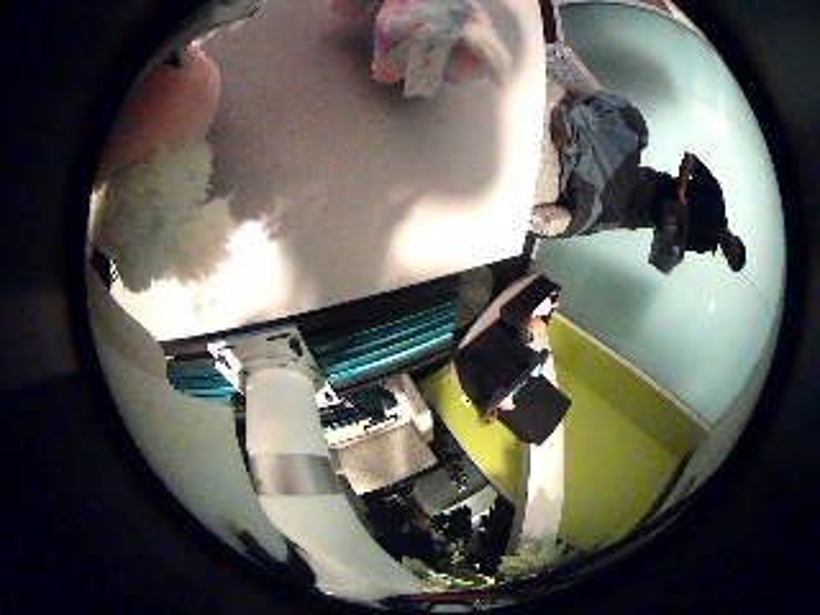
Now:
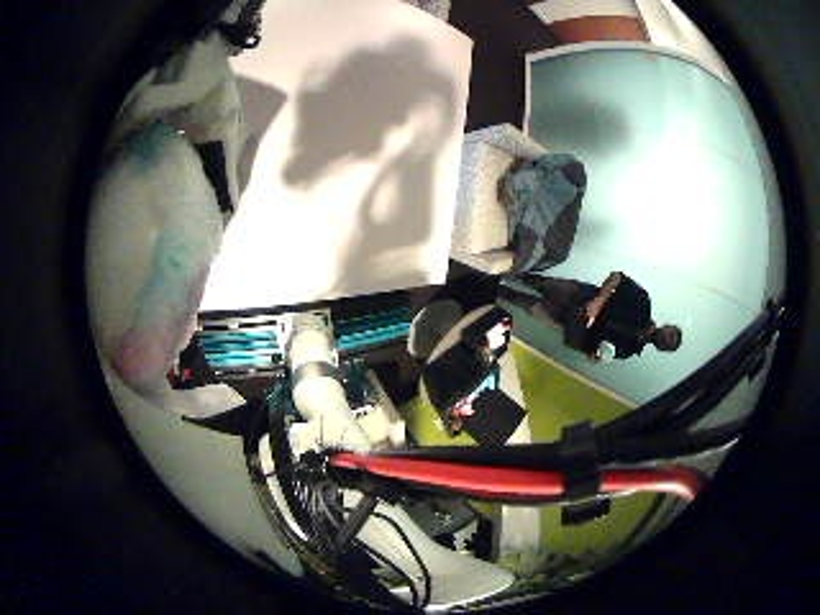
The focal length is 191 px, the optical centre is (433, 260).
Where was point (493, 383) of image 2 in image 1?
[538, 370]
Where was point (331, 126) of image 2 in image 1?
out of view
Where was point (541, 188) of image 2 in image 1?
[599, 130]
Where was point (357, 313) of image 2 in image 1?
[357, 325]
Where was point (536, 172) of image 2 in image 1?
[592, 111]
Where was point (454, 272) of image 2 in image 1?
hidden
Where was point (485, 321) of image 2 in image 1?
[528, 296]
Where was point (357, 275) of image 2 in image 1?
[335, 253]
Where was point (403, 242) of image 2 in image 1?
[454, 161]
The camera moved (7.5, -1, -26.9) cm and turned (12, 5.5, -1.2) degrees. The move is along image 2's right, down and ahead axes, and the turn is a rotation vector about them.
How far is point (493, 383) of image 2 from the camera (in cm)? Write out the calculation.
Match in image 1: (538, 370)
Lens distortion: too large to triangulate
Depth by eye ~ 96.7 cm
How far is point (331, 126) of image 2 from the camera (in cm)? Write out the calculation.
Match in image 1: out of view, so can't triangulate
Depth by eye ~ 28.8 cm
